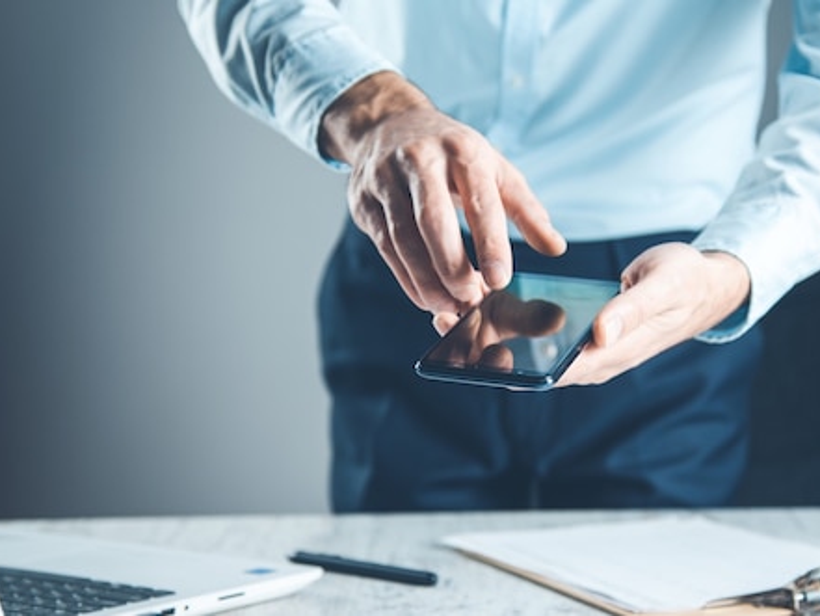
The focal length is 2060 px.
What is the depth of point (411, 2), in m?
1.935
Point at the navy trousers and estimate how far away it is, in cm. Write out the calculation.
Location: (512, 428)
Edge pixels: (326, 380), (746, 436)
Apparent size = √((746 − 326)² + (436 − 380)²) = 424 px
Real size ≈ 39.2 cm
Distance = focal length × real size ÷ apparent size = 2060 × 39.2 ÷ 424 = 190.5 cm
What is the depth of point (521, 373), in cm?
137.1
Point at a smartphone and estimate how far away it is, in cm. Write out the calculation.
Location: (519, 334)
Edge pixels: (423, 376), (620, 287)
Apparent size = √((620 − 423)² + (376 − 287)²) = 216 px
Real size ≈ 15.3 cm
Distance = focal length × real size ÷ apparent size = 2060 × 15.3 ÷ 216 = 145.9 cm
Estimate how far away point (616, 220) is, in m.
1.891
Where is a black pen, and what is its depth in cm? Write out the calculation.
Location: (365, 568)
Edge pixels: (289, 557), (436, 581)
Apparent size = √((436 − 289)² + (581 − 557)²) = 149 px
Real size ≈ 10.9 cm
Distance = focal length × real size ÷ apparent size = 2060 × 10.9 ÷ 149 = 150.7 cm
